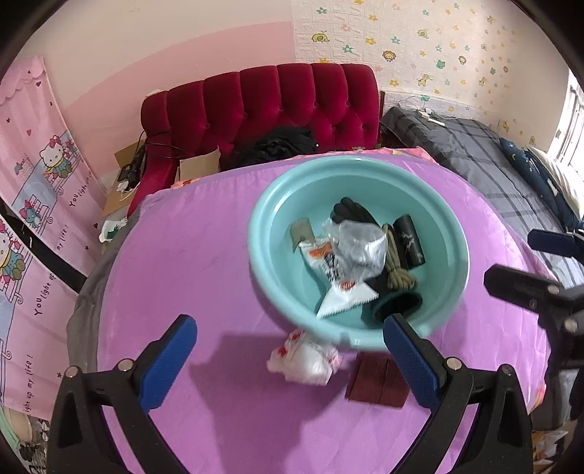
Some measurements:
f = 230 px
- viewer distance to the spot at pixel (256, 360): 10 in
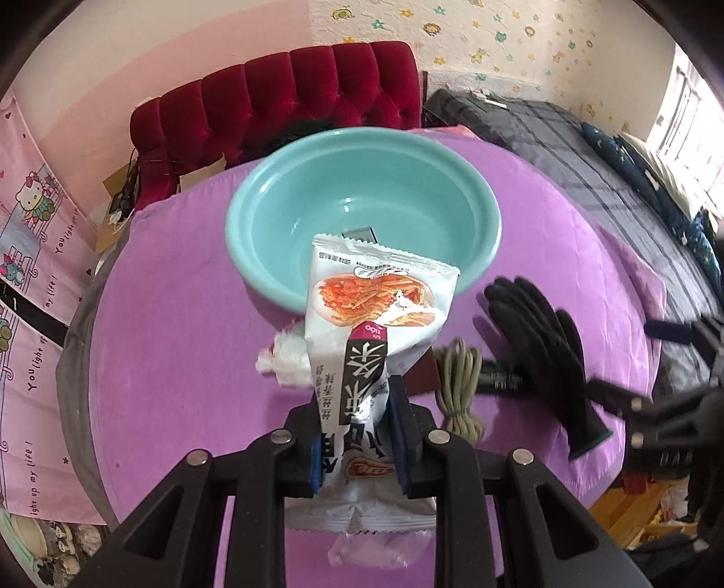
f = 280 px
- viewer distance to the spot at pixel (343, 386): 4 in
